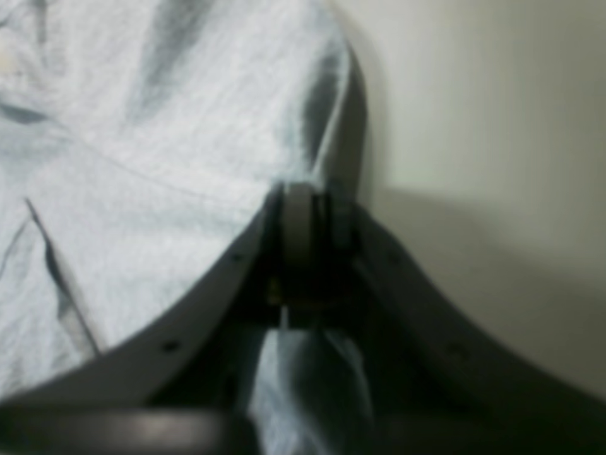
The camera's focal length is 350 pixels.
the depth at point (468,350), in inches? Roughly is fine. 2 in
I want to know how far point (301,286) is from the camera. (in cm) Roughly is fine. 9 cm
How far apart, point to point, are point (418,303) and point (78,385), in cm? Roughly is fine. 6 cm
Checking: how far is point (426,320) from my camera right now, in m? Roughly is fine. 0.06 m
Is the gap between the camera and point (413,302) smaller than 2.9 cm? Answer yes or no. no
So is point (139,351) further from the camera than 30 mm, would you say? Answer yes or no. yes
